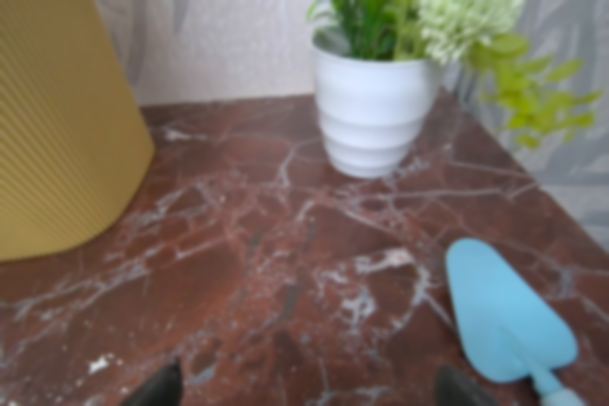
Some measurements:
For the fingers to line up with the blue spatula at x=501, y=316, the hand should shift 13.9 centimetres to the right.
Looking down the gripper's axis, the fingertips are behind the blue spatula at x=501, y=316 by 7.0 centimetres.
